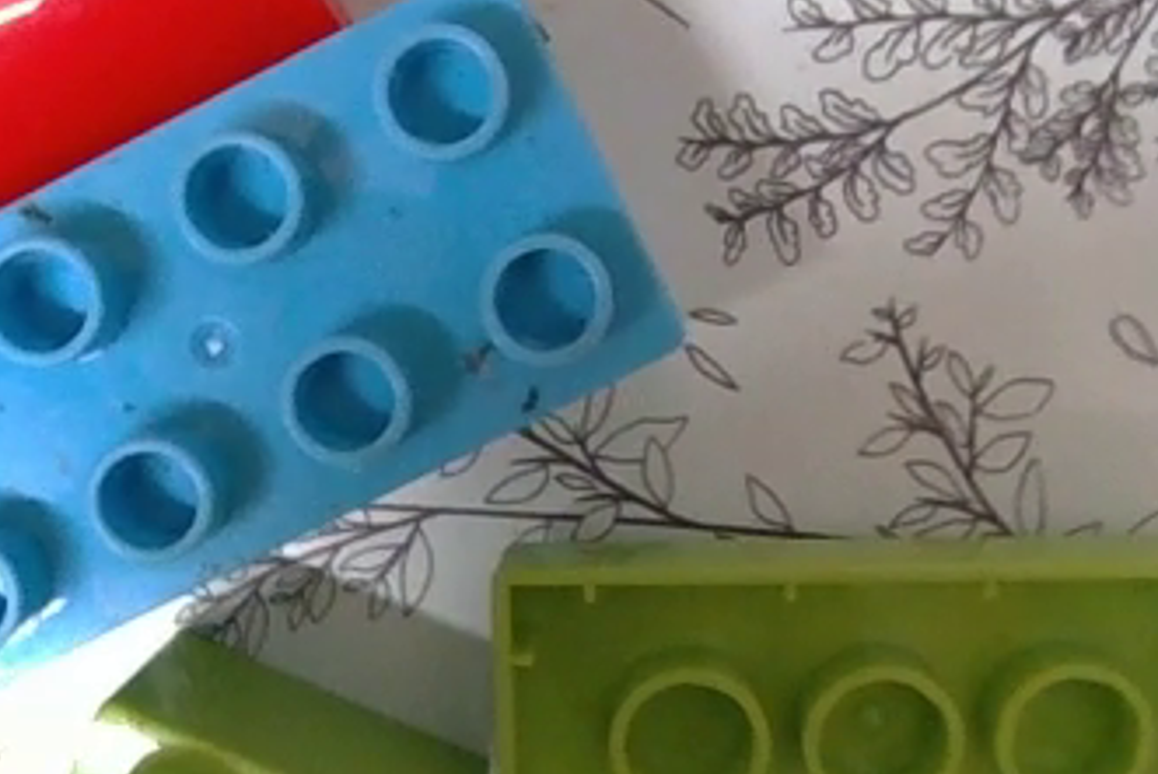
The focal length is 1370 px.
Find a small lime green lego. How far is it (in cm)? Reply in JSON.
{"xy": [760, 733], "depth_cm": 10.7}
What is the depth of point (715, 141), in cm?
11.8
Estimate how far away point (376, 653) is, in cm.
12.4
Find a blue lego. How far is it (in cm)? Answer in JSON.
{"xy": [372, 257], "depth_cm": 9.9}
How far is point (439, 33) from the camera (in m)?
0.093
